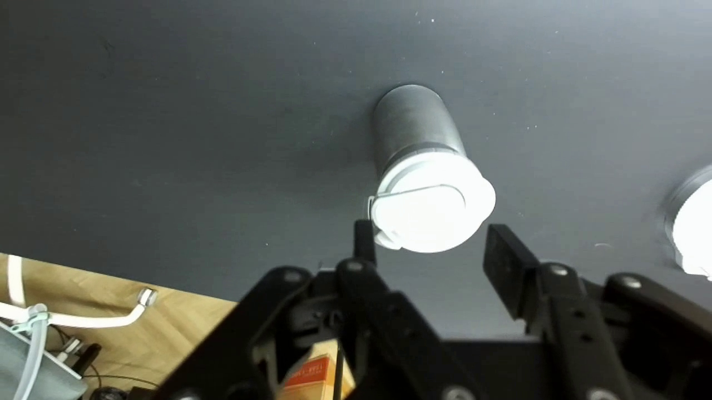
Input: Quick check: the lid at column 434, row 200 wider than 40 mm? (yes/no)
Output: yes
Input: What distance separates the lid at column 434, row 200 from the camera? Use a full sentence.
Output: The range from the camera to the lid at column 434, row 200 is 31.0 cm.
